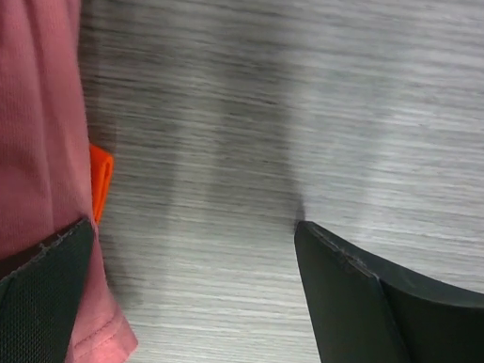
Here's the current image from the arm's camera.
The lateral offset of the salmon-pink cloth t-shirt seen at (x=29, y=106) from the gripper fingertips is forty-nine millimetres left.
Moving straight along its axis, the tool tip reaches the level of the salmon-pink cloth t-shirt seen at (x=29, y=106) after seven millimetres.
